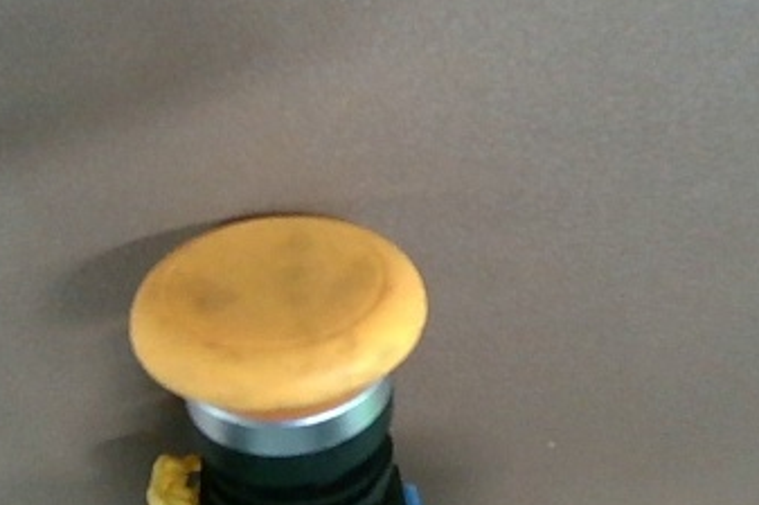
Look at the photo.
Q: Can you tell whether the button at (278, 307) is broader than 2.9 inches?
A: nope
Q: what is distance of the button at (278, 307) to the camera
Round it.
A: 4 inches
